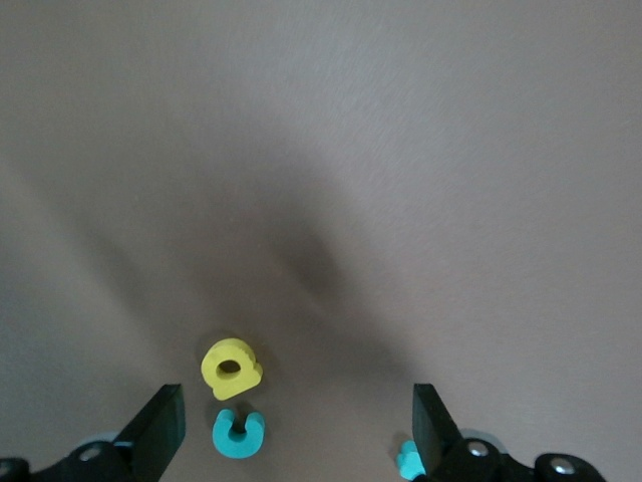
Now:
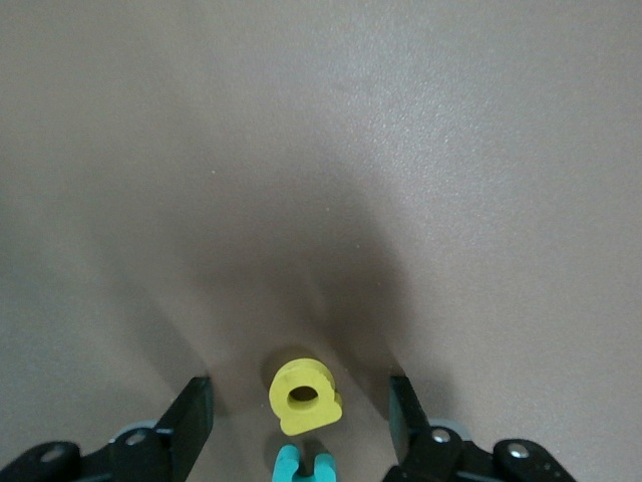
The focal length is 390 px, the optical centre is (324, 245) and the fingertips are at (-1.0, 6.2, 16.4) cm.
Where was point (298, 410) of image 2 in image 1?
[226, 379]
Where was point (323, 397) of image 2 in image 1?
[244, 367]
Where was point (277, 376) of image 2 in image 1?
[207, 354]
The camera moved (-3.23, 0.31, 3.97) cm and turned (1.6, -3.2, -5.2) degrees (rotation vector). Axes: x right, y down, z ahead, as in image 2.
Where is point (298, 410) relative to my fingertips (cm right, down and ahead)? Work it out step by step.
Same point in image 1: (226, 379)
Lens distortion: small
Without the rotation = (226, 379) rotated by (-1.6, 3.2, 5.2) degrees = (236, 381)
Parallax in x = 236 - 298 = -62 px
Pixels from centre = 236 - 324 = -88 px
Depth = (focal length × move right - pixels from centre × move ahead) / parallax = (390 × (-3.23) - (-88) × 3.97) / (-62) = (-1259.7 - (-349.36)) / (-62) = -910.34 / (-62) = 14.7 cm
Right of the camera = (x - centre x) × depth / focal length = (298 - 324) × 14.7 / 390 = -1.0 cm
Down from the camera = (y - centre y) × depth / focal length = (410 - 245) × 14.7 / 390 = 6.2 cm
From the fingertips = (right, down, depth) - fingertips = (-1.0, 6.2, 14.7) - (-1.0, 6.2, 16.4) = (0.0, 0.0, -1.7) cm
Between the fingers? yes
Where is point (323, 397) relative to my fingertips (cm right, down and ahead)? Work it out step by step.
Same point in image 1: (244, 367)
Lens distortion: small
Without the rotation = (244, 367) rotated by (-1.6, 3.2, 5.2) degrees = (255, 371)
Parallax in x = 255 - 323 = -68 px
Pixels from centre = 255 - 324 = -69 px
Depth = (focal length × move right - pixels from centre × move ahead) / parallax = (390 × (-3.23) - (-69) × 3.97) / (-68) = (-1259.7 - (-273.93)) / (-68) = -985.77 / (-68) = 14.5 cm
Right of the camera = (x - centre x) × depth / focal length = (323 - 324) × 14.5 / 390 = 0.0 cm
Down from the camera = (y - centre y) × depth / focal length = (397 - 245) × 14.5 / 390 = 5.7 cm
From the fingertips = (right, down, depth) - fingertips = (0.0, 5.7, 14.5) - (-1.0, 6.2, 16.4) = (1.0, -0.5, -1.9) cm
Between the fingers? yes
